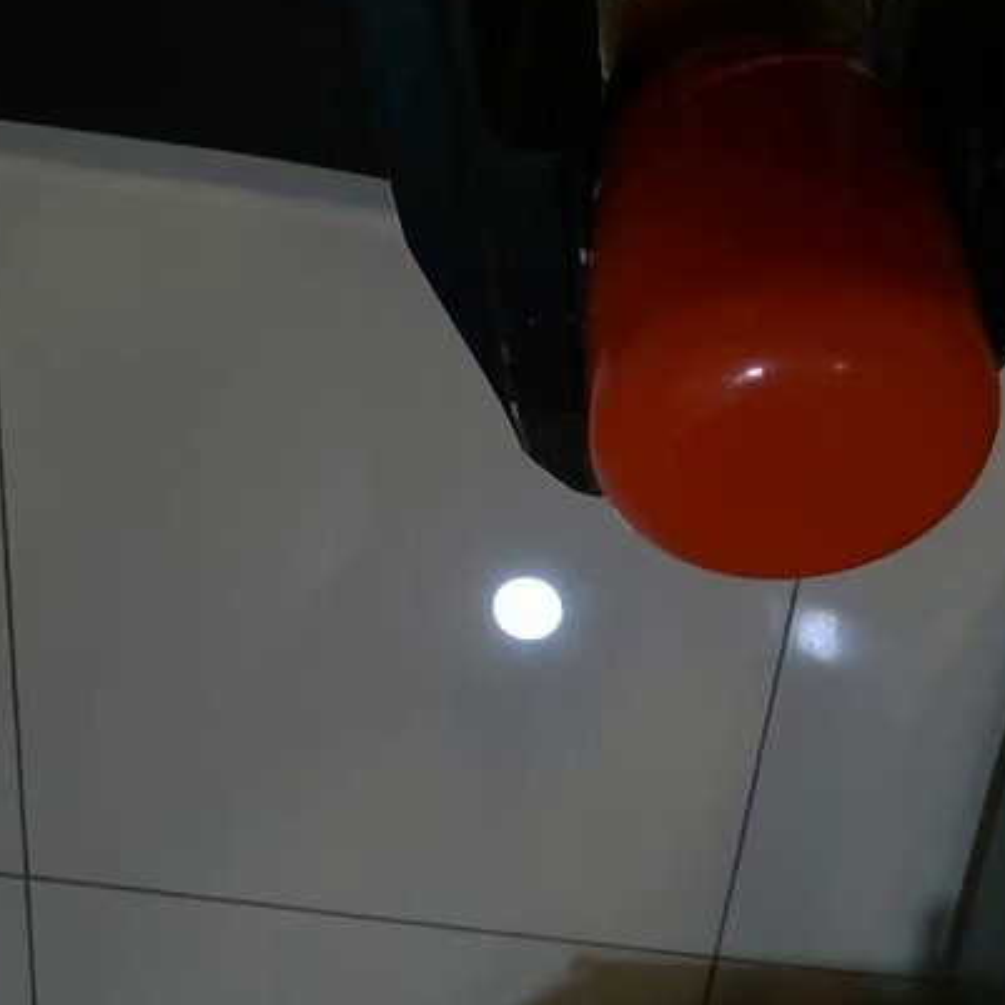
object length the orange-red bottle = 3.8 cm
the orange-red bottle observed depth = 6.1 cm
the orange-red bottle breadth = 2.6 cm
